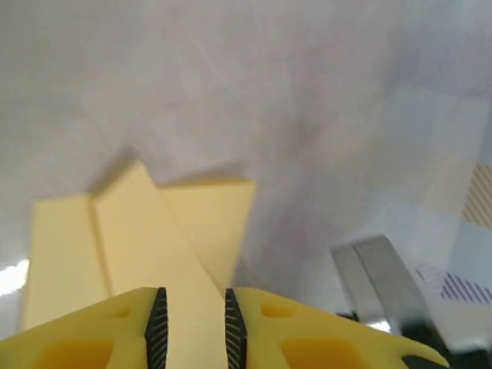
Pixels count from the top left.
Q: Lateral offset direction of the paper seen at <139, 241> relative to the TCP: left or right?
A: left
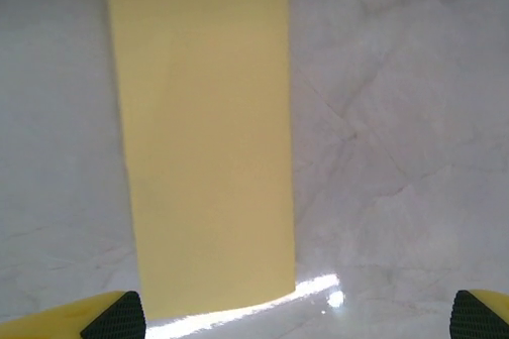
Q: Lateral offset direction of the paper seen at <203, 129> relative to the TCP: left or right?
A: left
